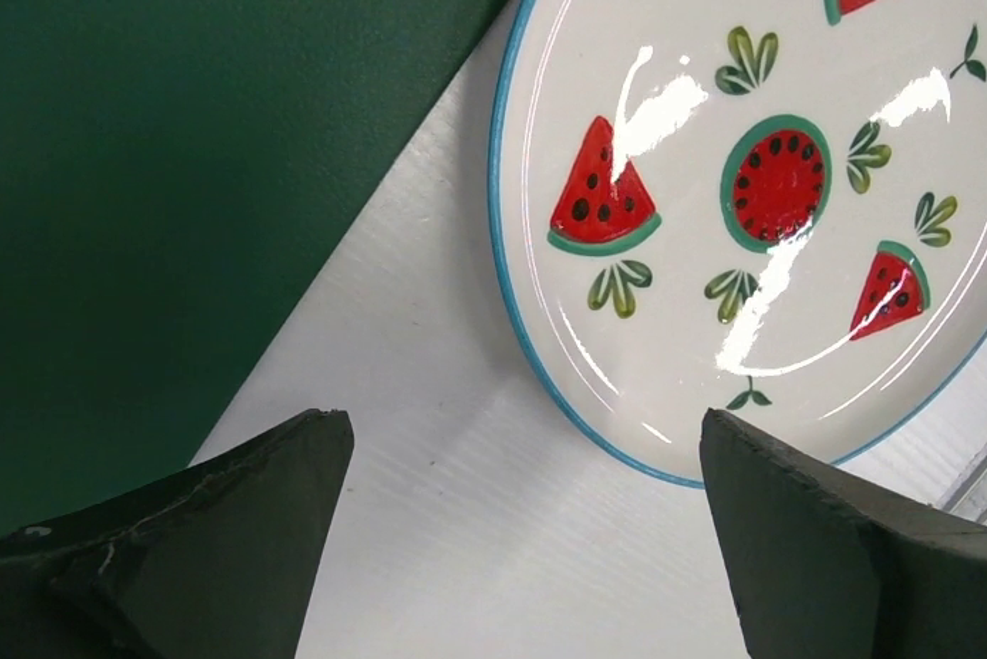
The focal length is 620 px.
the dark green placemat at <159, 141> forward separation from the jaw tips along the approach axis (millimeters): 45
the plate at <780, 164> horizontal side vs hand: right
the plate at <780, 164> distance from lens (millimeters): 191
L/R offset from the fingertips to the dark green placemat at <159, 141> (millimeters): left: 84
